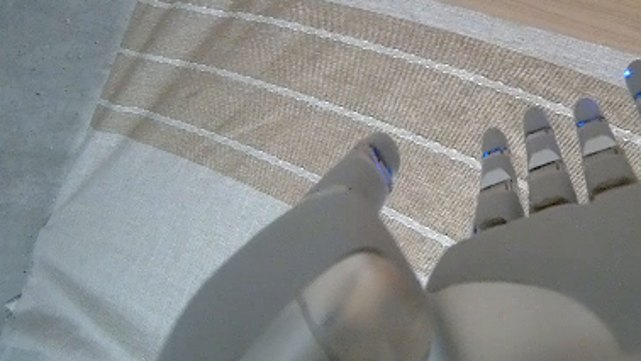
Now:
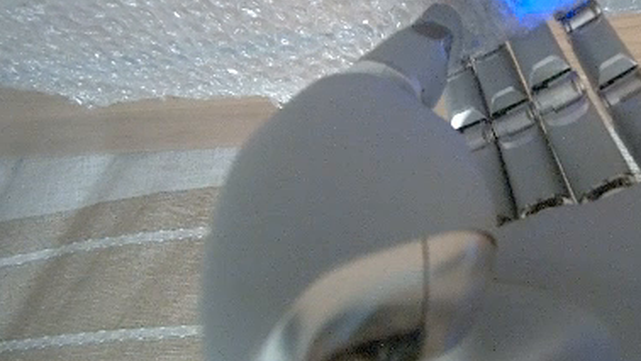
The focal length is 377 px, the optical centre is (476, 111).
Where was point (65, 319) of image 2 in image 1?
[227, 61]
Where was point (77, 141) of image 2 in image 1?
out of view
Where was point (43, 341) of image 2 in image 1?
[212, 70]
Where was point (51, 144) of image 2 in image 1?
out of view
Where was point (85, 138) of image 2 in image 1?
out of view
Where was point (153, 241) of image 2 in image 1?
[290, 28]
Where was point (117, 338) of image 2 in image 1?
[257, 85]
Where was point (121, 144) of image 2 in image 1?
out of view
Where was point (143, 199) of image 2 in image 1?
out of view
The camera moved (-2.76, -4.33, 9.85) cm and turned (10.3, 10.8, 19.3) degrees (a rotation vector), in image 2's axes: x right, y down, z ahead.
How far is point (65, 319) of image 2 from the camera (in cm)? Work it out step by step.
Match in image 1: (227, 61)
Lens distortion: small, but non-square pixels can throw off triangulation
Depth by eye ≈ 50.4 cm
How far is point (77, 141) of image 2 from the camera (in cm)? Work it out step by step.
Match in image 1: out of view, so can't triangulate
Depth by eye ≈ 46.4 cm
